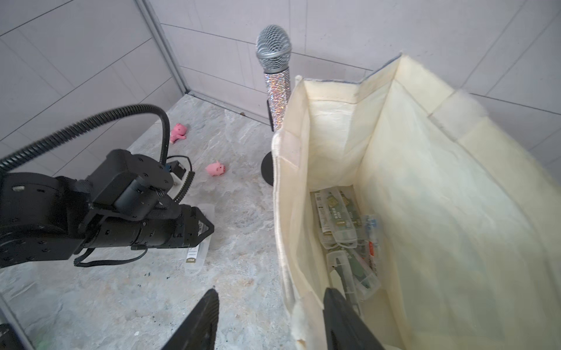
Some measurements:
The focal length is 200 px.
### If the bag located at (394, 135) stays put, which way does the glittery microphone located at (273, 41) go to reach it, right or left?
right

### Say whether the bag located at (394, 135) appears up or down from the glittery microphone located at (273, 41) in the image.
down

